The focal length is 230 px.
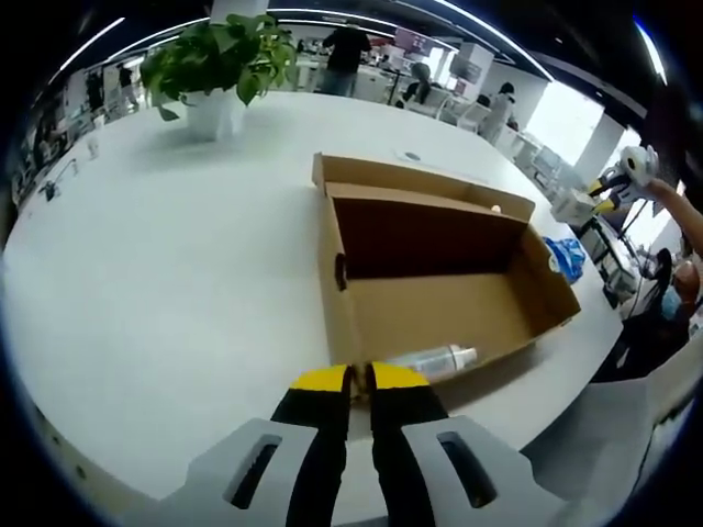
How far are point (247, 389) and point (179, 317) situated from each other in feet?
0.326

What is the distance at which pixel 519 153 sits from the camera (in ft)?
11.679

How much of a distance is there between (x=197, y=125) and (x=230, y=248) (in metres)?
0.377

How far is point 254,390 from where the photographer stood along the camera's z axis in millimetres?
156

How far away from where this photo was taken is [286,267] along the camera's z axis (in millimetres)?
240

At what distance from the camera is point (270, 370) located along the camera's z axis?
171 millimetres

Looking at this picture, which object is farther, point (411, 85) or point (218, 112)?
point (411, 85)

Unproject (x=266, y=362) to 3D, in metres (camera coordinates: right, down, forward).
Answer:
(-0.081, 0.087, 0.174)

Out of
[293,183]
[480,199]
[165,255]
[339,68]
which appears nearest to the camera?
[165,255]

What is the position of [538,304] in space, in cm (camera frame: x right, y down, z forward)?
(25.4, 6.2, 25.4)

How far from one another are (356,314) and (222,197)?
254 millimetres

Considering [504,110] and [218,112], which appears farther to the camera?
[504,110]

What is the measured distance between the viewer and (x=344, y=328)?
0.135 meters

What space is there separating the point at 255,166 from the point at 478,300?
40.6 cm

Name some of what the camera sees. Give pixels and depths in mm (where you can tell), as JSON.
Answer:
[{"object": "clear plastic bottle", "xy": [434, 359]}, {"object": "white counter", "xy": [165, 264], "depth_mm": 199}]

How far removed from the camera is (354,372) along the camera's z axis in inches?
4.33

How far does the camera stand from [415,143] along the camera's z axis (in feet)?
1.959

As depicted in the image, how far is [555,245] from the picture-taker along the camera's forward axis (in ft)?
1.222
